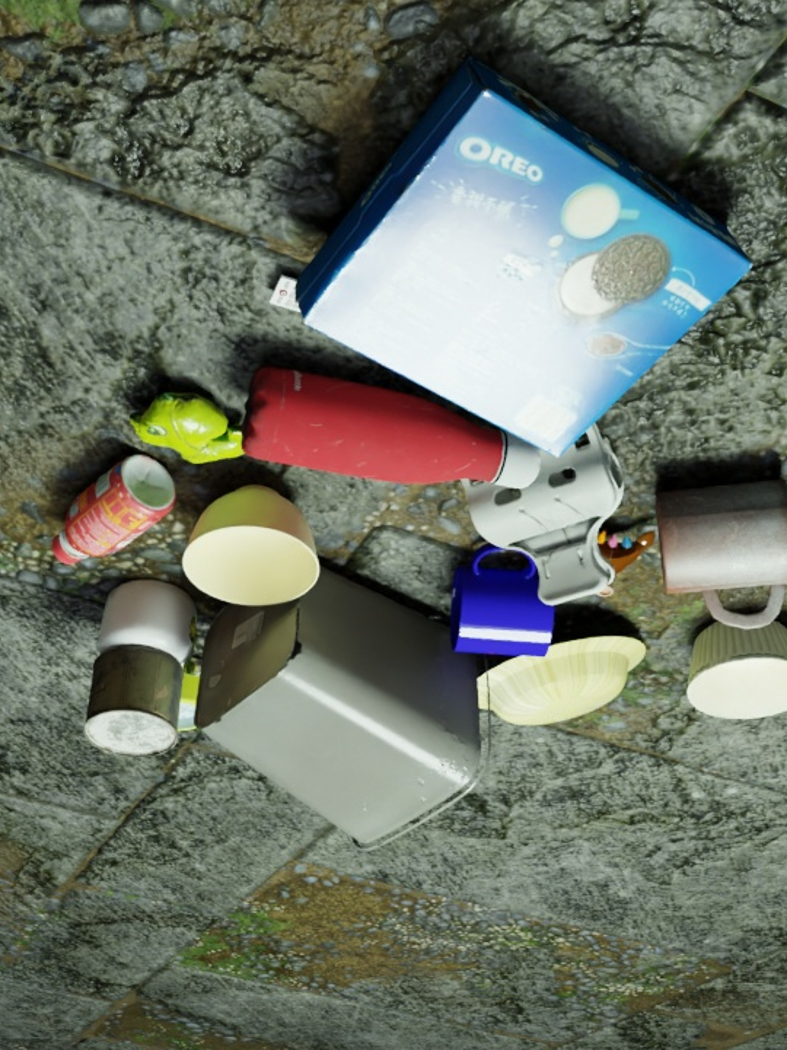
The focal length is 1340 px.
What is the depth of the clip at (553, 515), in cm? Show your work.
Opposite edges: (476, 531), (619, 464)
Actual size ≈ 13.3 cm
Size in pixels = √((619 − 476)² + (531 − 464)²) = 158 px
Depth = focal length × actual size ÷ size in pixels = 1340 × 13.3 ÷ 158 = 112.8 cm
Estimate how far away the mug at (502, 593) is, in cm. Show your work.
Opposite edges: (490, 544), (490, 655)
Actual size ≈ 10.2 cm
Size in pixels = 655 − 544 = 111 px
Depth = focal length × actual size ÷ size in pixels = 1340 × 10.2 ÷ 111 = 123.1 cm
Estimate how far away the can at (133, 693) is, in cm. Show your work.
Opposite edges: (133, 645), (133, 755)
Actual size ≈ 10.6 cm
Size in pixels = 755 − 645 = 110 px
Depth = focal length × actual size ÷ size in pixels = 1340 × 10.6 ÷ 110 = 129.1 cm
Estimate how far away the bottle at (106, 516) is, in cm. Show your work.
Opposite edges: (54, 555), (166, 470)
Actual size ≈ 12.5 cm
Size in pixels = √((166 − 54)² + (555 − 470)²) = 141 px
Depth = focal length × actual size ÷ size in pixels = 1340 × 12.5 ÷ 141 = 118.8 cm
